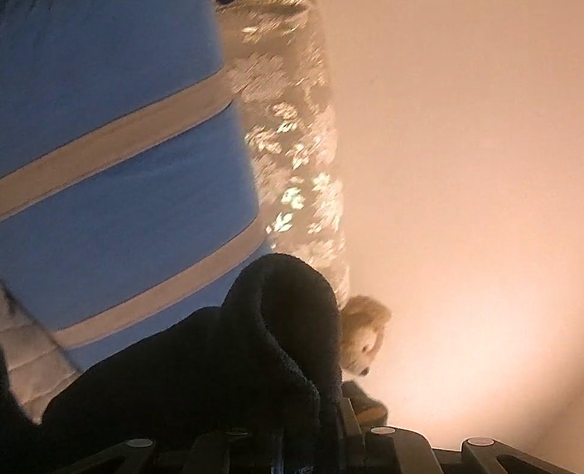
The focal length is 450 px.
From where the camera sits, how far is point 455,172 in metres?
0.894

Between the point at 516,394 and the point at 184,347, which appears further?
the point at 516,394

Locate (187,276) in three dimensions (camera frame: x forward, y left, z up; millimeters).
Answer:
(533, 128, -46)

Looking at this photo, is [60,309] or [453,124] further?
[453,124]

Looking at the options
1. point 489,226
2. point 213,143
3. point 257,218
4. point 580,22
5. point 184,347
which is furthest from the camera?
point 489,226

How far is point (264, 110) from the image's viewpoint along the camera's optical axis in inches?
22.76

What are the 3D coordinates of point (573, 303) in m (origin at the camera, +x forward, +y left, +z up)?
(1.334, -0.994, -0.201)

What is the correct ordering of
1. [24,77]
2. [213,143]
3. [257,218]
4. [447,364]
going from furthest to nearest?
[447,364]
[257,218]
[213,143]
[24,77]

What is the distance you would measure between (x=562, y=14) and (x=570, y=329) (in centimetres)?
121.6

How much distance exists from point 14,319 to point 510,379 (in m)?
1.738

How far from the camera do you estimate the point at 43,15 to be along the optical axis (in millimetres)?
300

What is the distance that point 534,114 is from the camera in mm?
838

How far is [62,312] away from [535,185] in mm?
1008

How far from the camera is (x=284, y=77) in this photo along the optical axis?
0.552 meters

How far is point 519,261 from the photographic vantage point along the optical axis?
1117 mm

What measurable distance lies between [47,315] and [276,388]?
0.456 m

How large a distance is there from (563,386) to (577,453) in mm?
557

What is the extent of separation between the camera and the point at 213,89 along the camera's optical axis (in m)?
0.441

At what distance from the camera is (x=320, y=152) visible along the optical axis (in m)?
0.642

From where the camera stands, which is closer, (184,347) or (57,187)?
(184,347)

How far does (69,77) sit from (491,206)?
3.010 ft

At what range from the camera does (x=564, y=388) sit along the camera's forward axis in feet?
5.946

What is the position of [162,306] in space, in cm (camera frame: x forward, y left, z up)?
(54.0, 16.4, -8.4)
